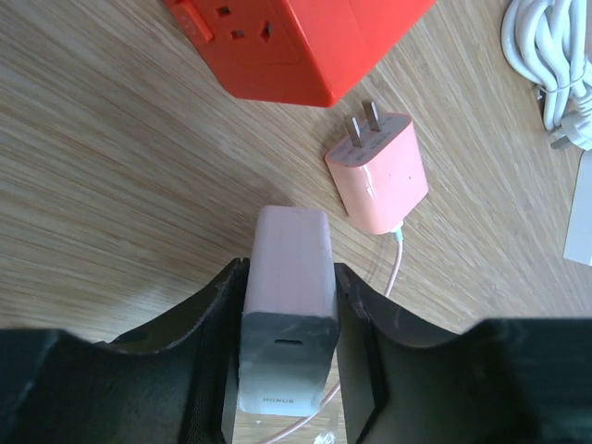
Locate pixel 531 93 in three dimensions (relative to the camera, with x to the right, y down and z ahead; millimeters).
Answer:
(182, -101, 279)

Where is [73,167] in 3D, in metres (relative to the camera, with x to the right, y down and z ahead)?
(-0.069, -0.017, 0.112)

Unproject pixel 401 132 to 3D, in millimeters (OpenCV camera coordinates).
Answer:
(46, -40, 159)

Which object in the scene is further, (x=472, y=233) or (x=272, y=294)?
(x=472, y=233)

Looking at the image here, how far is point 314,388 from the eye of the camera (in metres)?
0.12

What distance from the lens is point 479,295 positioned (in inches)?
13.46

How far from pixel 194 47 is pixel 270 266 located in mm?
78

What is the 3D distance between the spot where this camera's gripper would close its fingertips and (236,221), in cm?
3.0

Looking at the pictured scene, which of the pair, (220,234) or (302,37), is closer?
(302,37)

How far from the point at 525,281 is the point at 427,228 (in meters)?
0.25

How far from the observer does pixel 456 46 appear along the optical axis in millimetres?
206

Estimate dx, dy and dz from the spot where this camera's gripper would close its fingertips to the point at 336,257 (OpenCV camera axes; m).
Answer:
(0.025, 0.000, 0.050)

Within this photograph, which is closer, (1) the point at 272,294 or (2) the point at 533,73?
(1) the point at 272,294

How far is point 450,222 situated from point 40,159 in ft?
0.81

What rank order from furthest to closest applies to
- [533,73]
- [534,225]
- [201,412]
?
[534,225], [533,73], [201,412]

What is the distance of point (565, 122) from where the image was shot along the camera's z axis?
290 millimetres

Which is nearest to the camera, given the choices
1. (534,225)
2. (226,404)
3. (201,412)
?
(201,412)

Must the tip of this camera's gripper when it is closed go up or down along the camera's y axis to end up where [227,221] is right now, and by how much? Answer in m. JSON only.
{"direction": "up", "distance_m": 0.019}

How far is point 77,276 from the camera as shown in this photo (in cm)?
12.2

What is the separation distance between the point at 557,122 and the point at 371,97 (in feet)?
0.72

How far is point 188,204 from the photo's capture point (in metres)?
0.14

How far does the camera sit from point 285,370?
0.369 ft

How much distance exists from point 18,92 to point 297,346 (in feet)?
0.34

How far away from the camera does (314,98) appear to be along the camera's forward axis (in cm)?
9.5

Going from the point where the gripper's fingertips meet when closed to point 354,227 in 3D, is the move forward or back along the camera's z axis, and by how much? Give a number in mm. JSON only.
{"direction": "forward", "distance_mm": 51}

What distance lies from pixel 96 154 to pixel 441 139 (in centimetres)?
19.2

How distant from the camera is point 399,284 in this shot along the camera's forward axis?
0.813 ft
